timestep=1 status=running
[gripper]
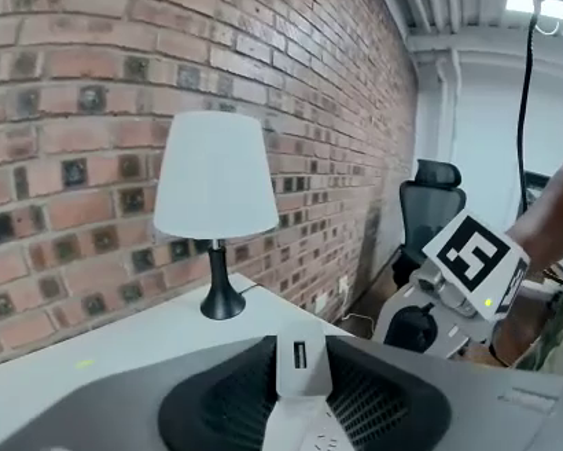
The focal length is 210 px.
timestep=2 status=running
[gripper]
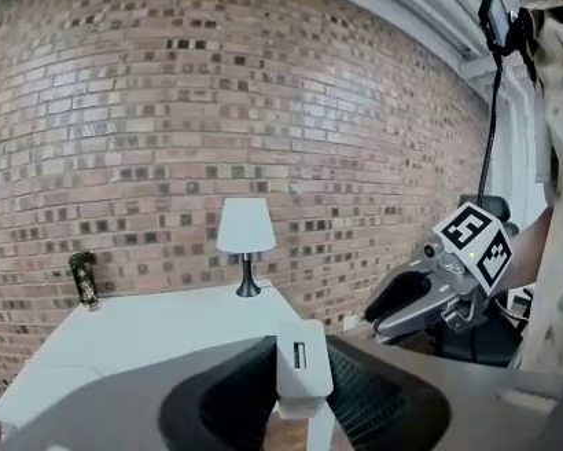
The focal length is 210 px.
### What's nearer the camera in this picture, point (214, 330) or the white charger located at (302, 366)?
The white charger located at (302, 366)

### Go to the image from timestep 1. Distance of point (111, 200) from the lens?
30.9 centimeters

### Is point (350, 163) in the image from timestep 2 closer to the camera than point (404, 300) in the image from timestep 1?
No

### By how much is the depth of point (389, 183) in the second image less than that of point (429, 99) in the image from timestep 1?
84.0 centimeters

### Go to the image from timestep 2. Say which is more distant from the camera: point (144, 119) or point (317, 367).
Point (144, 119)

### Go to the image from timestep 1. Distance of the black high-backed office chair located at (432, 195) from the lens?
104.6 centimeters

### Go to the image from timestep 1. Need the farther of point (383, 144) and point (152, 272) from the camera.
Point (383, 144)

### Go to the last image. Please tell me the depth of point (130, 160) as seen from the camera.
67.0 centimeters

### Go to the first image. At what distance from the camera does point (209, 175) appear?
27.1 centimeters

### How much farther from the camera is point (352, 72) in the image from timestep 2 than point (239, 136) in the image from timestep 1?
63.7 centimeters

